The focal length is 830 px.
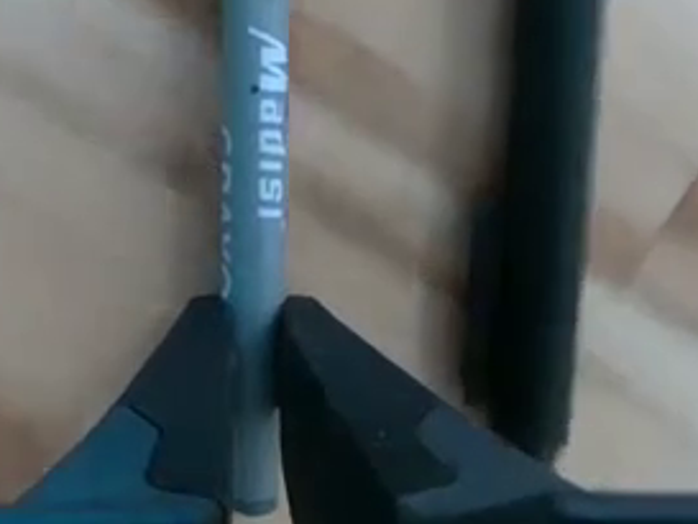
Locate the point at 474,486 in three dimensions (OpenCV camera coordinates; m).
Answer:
(0.009, 0.017, 0.066)

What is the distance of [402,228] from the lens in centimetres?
11.3

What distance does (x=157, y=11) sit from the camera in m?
0.100

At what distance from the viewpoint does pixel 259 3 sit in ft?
0.305

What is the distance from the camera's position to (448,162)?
0.369 feet

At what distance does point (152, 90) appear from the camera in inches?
4.02

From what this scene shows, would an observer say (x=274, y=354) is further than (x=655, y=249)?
No

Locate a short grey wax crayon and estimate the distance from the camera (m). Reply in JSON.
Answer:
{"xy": [254, 90], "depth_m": 0.095}

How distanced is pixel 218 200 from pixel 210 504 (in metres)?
0.056

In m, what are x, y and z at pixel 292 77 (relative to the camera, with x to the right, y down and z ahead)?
(-0.007, -0.024, 0.106)

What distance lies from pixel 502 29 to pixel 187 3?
0.040 metres

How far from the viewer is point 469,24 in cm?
10.9

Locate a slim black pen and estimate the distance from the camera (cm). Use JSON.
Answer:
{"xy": [550, 65], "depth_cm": 10.8}

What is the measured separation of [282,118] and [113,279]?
3.1cm

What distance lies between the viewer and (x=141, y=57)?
3.97 inches

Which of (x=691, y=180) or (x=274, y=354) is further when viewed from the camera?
(x=691, y=180)

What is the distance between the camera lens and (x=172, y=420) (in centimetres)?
7.1
